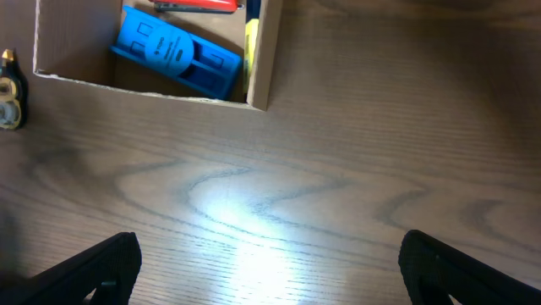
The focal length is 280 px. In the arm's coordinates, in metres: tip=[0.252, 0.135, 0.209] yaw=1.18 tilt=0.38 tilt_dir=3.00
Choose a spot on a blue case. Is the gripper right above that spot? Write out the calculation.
Blue case: at (155, 43)
Spot straight below the gripper: (288, 170)
Offset right in the picture ≈ -0.139 m
Offset up in the picture ≈ 0.136 m
Picture right, in the arm's axes = (cos(yaw), sin(yaw)) = (cos(1.18), sin(1.18)) = (0.381, 0.925)
Picture up, in the arm's axes = (-sin(yaw), cos(yaw)) = (-0.925, 0.381)
Move = offset right · picture right + offset up · picture up = -0.139 · (0.381, 0.925) + 0.136 · (-0.925, 0.381) = (-0.179, -0.077) m
Target = tip + move = (0.252, 0.135) + (-0.179, -0.077) = (0.073, 0.058) m
Distance to move = √((-0.179)² + (-0.077)²) = 0.195 m
Lined up (within 0.02 m)? 0.195 ≥ 0.02, so no
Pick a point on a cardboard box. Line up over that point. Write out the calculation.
Cardboard box: at (78, 24)
Spot straight below the gripper: (288, 170)
Offset right in the picture ≈ -0.200 m
Offset up in the picture ≈ 0.146 m
Picture right, in the arm's axes = (cos(yaw), sin(yaw)) = (cos(1.18), sin(1.18)) = (0.381, 0.925)
Picture up, in the arm's axes = (-sin(yaw), cos(yaw)) = (-0.925, 0.381)
Move = offset right · picture right + offset up · picture up = -0.200 · (0.381, 0.925) + 0.146 · (-0.925, 0.381) = (-0.211, -0.129) m
Target = tip + move = (0.252, 0.135) + (-0.211, -0.129) = (0.041, 0.006) m
Distance to move = √((-0.211)² + (-0.129)²) = 0.247 m
Lined up before moving (within 0.02 m)? 0.247 ≥ 0.02, so no
